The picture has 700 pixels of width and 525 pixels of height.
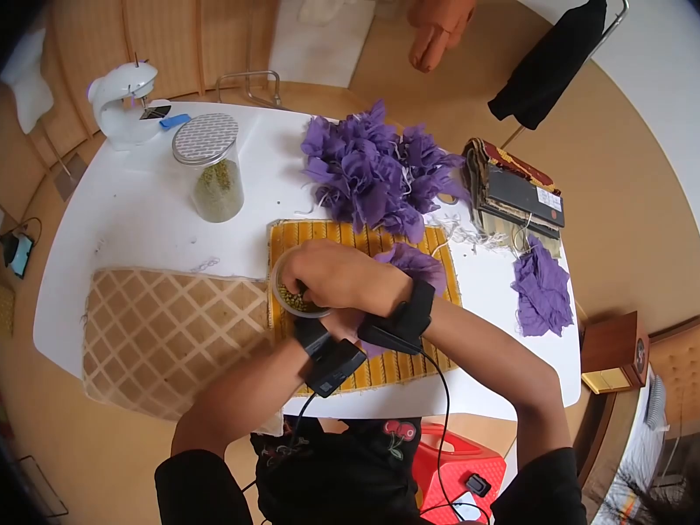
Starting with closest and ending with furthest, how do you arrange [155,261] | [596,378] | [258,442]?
[155,261]
[258,442]
[596,378]

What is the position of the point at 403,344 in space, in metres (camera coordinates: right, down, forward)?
(0.059, 0.091, 0.284)

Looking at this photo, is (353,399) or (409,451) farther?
(409,451)

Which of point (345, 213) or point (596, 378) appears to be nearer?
point (345, 213)

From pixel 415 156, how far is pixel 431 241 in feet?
0.52

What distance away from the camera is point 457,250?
0.46 meters

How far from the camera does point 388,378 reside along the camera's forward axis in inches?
13.83

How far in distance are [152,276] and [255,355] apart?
19.7 cm

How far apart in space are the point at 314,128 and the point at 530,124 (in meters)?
0.82

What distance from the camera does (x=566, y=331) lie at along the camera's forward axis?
1.471ft

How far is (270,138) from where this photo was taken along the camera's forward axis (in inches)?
17.97

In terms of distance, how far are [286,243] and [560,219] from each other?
0.61 meters

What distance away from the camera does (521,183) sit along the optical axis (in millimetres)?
475

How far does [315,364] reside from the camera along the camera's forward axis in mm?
286

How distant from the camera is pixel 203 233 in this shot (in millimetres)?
366

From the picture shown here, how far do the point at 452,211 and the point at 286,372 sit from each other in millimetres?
409

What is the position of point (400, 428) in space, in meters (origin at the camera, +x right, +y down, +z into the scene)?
(0.109, 0.381, 0.523)

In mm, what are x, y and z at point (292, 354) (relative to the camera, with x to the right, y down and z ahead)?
(-67, 107, 294)

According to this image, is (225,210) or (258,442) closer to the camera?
(225,210)

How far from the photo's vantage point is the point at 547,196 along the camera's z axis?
0.48 m

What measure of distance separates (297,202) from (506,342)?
14.18 inches

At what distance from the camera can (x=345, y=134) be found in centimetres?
42.4

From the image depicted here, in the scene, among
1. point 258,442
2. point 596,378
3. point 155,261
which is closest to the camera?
point 155,261
